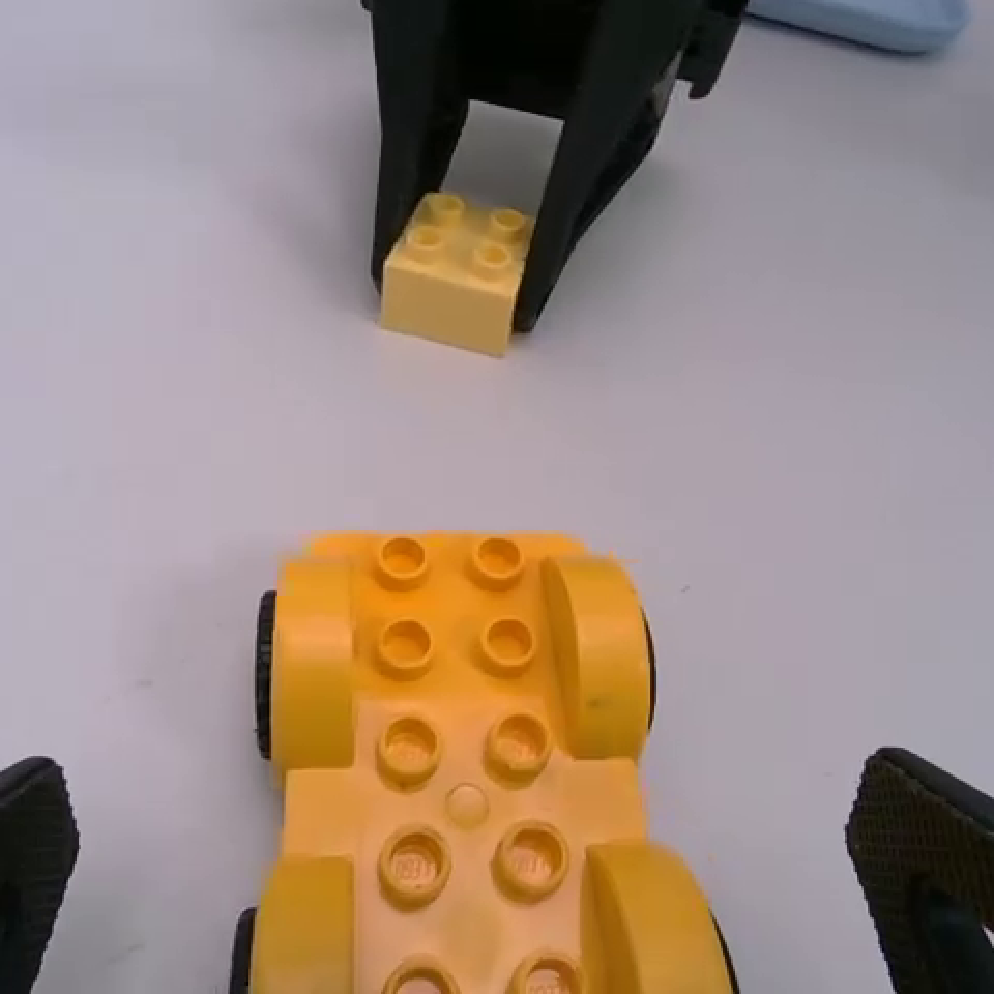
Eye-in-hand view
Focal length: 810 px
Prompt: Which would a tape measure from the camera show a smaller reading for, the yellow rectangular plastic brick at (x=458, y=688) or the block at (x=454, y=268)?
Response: the yellow rectangular plastic brick

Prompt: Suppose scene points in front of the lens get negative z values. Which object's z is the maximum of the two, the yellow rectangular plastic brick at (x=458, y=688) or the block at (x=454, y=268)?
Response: the yellow rectangular plastic brick

